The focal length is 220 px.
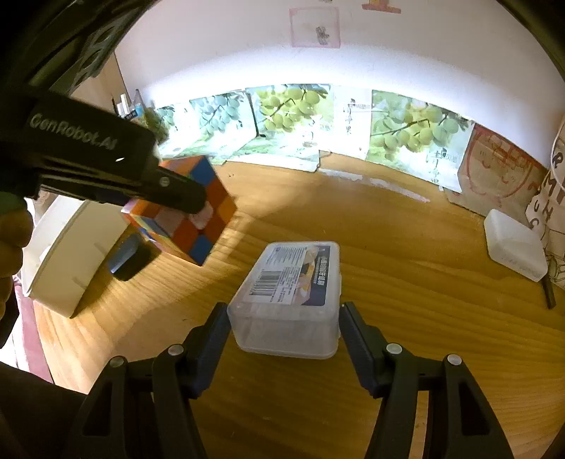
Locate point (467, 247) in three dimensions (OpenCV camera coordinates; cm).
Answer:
(20.3, -0.3, 18.1)

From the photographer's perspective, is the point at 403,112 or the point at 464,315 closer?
the point at 464,315

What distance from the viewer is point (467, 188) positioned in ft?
0.750

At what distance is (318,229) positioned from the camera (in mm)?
218

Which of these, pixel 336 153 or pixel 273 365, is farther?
pixel 336 153

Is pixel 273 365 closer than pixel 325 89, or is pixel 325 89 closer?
pixel 273 365

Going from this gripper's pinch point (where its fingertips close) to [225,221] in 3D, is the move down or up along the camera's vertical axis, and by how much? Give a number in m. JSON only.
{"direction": "up", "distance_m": 0.057}

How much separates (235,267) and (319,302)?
0.117m

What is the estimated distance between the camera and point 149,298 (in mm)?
192

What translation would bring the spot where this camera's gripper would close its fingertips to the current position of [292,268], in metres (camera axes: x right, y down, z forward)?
(0.003, -0.025, 0.002)

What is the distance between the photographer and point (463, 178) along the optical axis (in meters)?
0.239

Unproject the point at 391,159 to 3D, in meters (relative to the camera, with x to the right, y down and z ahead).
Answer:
(0.158, -0.137, 0.281)

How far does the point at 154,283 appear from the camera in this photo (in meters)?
0.202

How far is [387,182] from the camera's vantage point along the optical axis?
252 millimetres

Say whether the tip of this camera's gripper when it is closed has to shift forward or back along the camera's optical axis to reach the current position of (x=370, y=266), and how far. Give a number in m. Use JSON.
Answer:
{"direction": "forward", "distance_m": 0.058}

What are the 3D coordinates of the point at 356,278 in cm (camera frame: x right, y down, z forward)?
(6.1, 2.4, 18.2)

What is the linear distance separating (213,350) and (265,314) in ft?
0.108

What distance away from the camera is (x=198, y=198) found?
0.116 metres

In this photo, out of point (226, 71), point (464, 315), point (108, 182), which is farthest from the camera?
point (226, 71)

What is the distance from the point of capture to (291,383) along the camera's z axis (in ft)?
0.452

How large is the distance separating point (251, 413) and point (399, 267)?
17.5 cm

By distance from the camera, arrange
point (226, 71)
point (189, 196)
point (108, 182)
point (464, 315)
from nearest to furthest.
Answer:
point (108, 182) → point (189, 196) → point (464, 315) → point (226, 71)

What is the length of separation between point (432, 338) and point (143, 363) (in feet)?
0.633

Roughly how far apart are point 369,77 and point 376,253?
0.239 m

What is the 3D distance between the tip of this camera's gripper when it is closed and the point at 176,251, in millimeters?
81

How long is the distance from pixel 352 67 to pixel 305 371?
1.150 feet

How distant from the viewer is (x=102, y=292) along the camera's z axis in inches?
7.94
